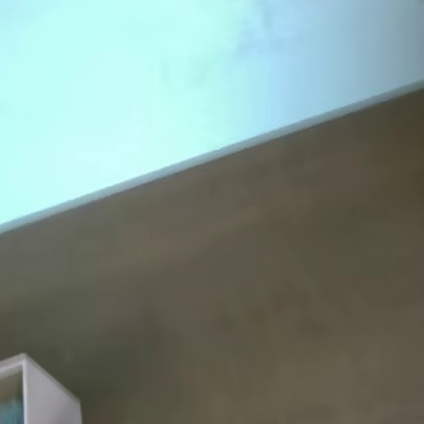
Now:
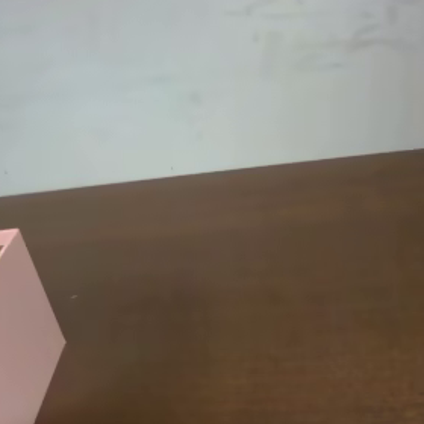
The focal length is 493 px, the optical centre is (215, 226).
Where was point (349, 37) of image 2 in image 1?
[233, 47]
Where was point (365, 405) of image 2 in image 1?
[310, 407]
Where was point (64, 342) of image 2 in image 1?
[79, 404]
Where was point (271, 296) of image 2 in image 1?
[225, 322]
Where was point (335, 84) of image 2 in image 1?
[229, 87]
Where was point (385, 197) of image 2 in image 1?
[292, 193]
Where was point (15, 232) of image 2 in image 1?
[25, 361]
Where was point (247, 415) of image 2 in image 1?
out of view
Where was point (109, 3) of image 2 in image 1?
[1, 66]
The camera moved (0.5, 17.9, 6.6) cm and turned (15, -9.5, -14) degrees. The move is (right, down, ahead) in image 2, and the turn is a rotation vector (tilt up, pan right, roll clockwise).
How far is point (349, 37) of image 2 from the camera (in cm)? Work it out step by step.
Match in image 1: (233, 47)
Lens distortion: small
With the camera's turn undone = (233, 47) rotated by (-15, 9.5, 14) degrees = (339, 199)
Parallax in y = 199 - 37 = 162 px
Pixels from centre = 199 - 226 = -27 px
Depth = (focal length × move down - pixels from centre × move ahead) / parallax = (493 × 17.9 - (-27) × 6.6) / 162 = (8824.7 - (-178.2)) / 162 = 9002.9 / 162 = 55.6 cm
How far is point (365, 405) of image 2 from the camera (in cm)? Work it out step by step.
Match in image 1: (310, 407)
Lens distortion: small
With the camera's turn undone = (310, 407) rotated by (-15, 9.5, 14) degrees = (345, 619)
Parallax in y = 619 - 405 = 214 px
Pixels from centre = 619 - 226 = 393 px
Depth = (focal length × move down - pixels from centre × move ahead) / parallax = (493 × 17.9 - 393 × 6.6) / 214 = (8824.7 - 2593.8) / 214 = 6230.9 / 214 = 29.1 cm
